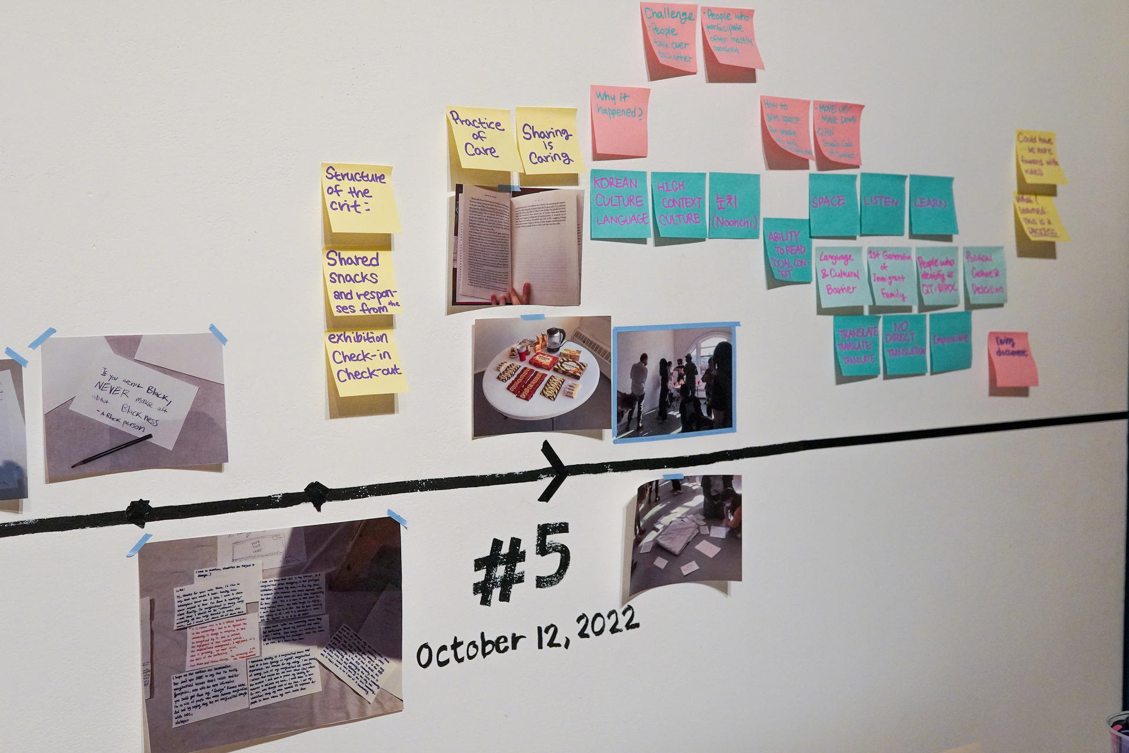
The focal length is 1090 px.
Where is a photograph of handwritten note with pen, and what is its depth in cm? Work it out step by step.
Location: (133, 404)
Edge pixels: (45, 411), (224, 395)
Apparent size = √((224 - 45)² + (411 - 395)²) = 180 px
Real size ≈ 17.4 cm
Depth = focal length × real size / apparent size = 1090 × 17.4 / 180 = 105.4 cm
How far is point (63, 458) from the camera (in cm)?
104.8
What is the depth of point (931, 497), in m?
1.45
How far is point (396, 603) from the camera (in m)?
1.18
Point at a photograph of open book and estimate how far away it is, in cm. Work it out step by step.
Location: (517, 244)
Edge pixels: (454, 245), (580, 244)
Apparent size = √((580 - 454)² + (245 - 244)²) = 126 px
Real size ≈ 13.8 cm
Depth = focal length × real size / apparent size = 1090 × 13.8 / 126 = 119.4 cm
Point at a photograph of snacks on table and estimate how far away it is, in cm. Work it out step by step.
Location: (542, 375)
Edge pixels: (472, 385), (610, 365)
Apparent size = √((610 - 472)² + (385 - 365)²) = 139 px
Real size ≈ 15.5 cm
Depth = focal length × real size / apparent size = 1090 × 15.5 / 139 = 121.5 cm
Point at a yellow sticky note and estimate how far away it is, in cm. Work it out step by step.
Location: (364, 362)
Edge pixels: (325, 342), (407, 384)
Apparent size = √((407 - 325)² + (384 - 342)²) = 92 px
Real size ≈ 9.5 cm
Depth = focal length × real size / apparent size = 1090 × 9.5 / 92 = 112.6 cm
